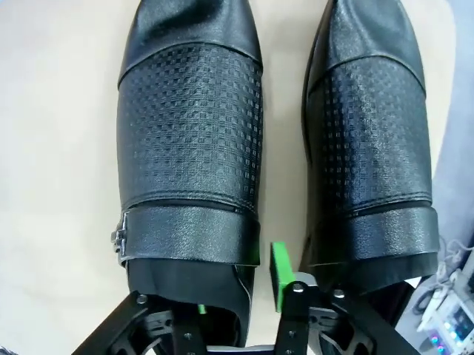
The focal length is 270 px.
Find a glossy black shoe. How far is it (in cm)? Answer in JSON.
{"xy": [189, 123], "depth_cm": 11.5}
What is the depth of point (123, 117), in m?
0.13
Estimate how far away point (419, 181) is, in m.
0.11
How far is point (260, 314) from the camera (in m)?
0.24
